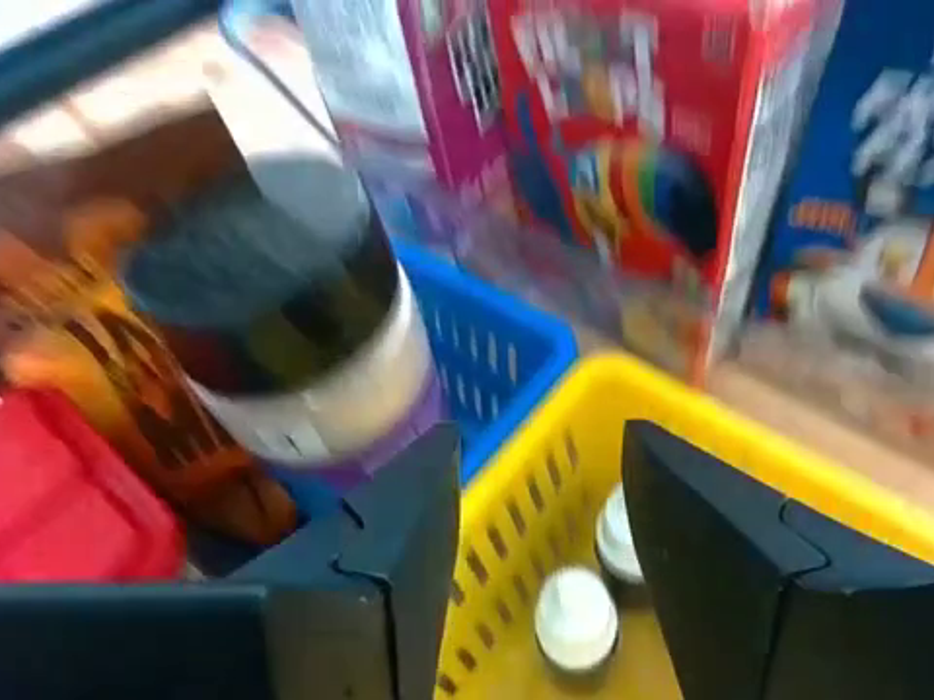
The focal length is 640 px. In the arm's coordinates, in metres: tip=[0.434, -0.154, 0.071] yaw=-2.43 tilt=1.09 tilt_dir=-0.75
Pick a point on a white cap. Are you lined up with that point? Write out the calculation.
White cap: pixel (578, 615)
Where the gripper would land if lowered vertically: (584, 562)
Gap right in the picture ~ -0.001 m
Gap up in the picture ~ -0.015 m
Picture right, in the arm's axes = (cos(yaw), sin(yaw)) = (cos(-2.43), sin(-2.43)) = (-0.757, -0.653)
Picture up, in the arm's axes = (-sin(yaw), cos(yaw)) = (0.653, -0.757)
Move = gap right * picture right + gap up * picture up = -0.001 * (-0.757, -0.653) + (-0.015) * (0.653, -0.757) = (-0.009, 0.012) m
New position = tip + move = (0.434, -0.154) + (-0.009, 0.012) = (0.425, -0.142) m
Length of the move = sqrt((-0.009)**2 + 0.012**2) = 0.015 m
Lined up (within 0.02 m)? 0.015 < 0.02, so yes
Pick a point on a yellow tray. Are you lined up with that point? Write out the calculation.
Yellow tray: pixel (539, 492)
Where the gripper would land if lowered vertically: (584, 562)
Gap right in the picture ~ -0.007 m
Gap up in the picture ~ 0.013 m
Picture right, in the arm's axes = (cos(yaw), sin(yaw)) = (cos(-2.43), sin(-2.43)) = (-0.757, -0.653)
Picture up, in the arm's axes = (-sin(yaw), cos(yaw)) = (0.653, -0.757)
Move = gap right * picture right + gap up * picture up = -0.007 * (-0.757, -0.653) + 0.013 * (0.653, -0.757) = (0.014, -0.005) m
New position = tip + move = (0.434, -0.154) + (0.014, -0.005) = (0.448, -0.159) m
Length of the move = sqrt(0.014**2 + (-0.005)**2) = 0.015 m
Lined up (within 0.02 m)? 0.015 < 0.02, so yes
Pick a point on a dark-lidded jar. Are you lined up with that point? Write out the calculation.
Dark-lidded jar: pixel (267, 284)
Where the gripper would land if lowered vertically: (584, 562)
Gap right in the picture ~ -0.039 m
Gap up in the picture ~ 0.013 m
Picture right, in the arm's axes = (cos(yaw), sin(yaw)) = (cos(-2.43), sin(-2.43)) = (-0.757, -0.653)
Picture up, in the arm's axes = (-sin(yaw), cos(yaw)) = (0.653, -0.757)
Move = gap right * picture right + gap up * picture up = -0.039 * (-0.757, -0.653) + 0.013 * (0.653, -0.757) = (0.038, 0.016) m
New position = tip + move = (0.434, -0.154) + (0.038, 0.016) = (0.472, -0.138) m
Length of the move = sqrt(0.038**2 + 0.016**2) = 0.041 m
Lined up (within 0.02 m)? 0.041 >= 0.02, so no
